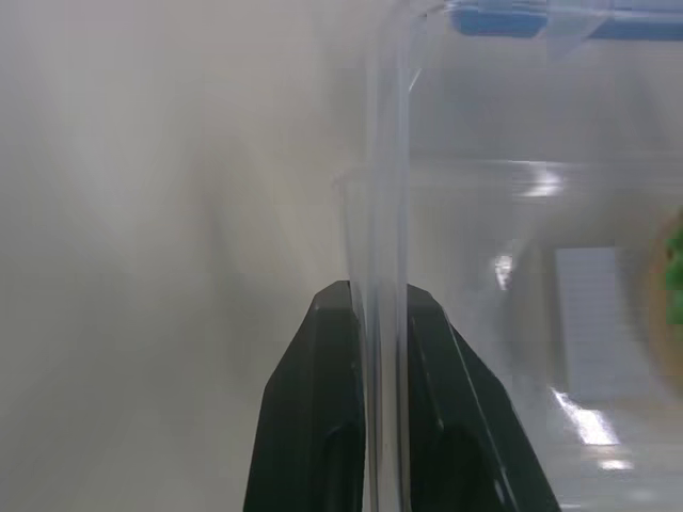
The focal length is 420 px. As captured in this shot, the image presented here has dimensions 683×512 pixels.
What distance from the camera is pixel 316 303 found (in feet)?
0.257

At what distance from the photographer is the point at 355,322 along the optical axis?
72 millimetres

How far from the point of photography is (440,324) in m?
0.074

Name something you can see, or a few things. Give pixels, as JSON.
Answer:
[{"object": "clear wall", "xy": [384, 213]}]

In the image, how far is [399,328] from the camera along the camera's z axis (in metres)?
0.073
